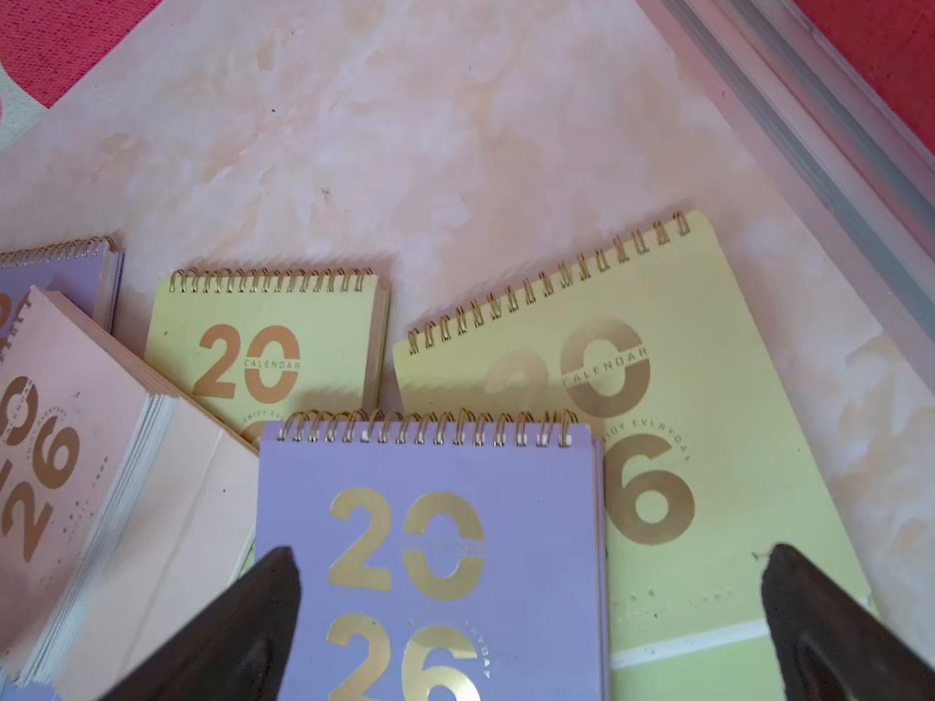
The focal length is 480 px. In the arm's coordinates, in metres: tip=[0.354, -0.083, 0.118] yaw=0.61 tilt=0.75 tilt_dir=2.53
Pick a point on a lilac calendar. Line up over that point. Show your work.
Lilac calendar: at (439, 523)
Going straight down, the gripper lands at: (599, 506)
Gap right in the picture: about -0.066 m
Gap up in the picture: about -0.010 m
Picture right, in the arm's axes = (cos(yaw), sin(yaw)) = (cos(0.61), sin(0.61)) = (0.820, 0.573)
Picture up, in the arm's axes = (-sin(yaw), cos(yaw)) = (-0.573, 0.820)
Move = gap right * picture right + gap up * picture up = -0.066 * (0.820, 0.573) + (-0.010) * (-0.573, 0.820) = (-0.048, -0.046) m
Target = tip + move = (0.354, -0.083) + (-0.048, -0.046) = (0.306, -0.129) m
Distance to move = sqrt((-0.048)^2 + (-0.046)^2) = 0.066 m
Lined up to begin with (within 0.02 m)? 0.066 >= 0.02, so no
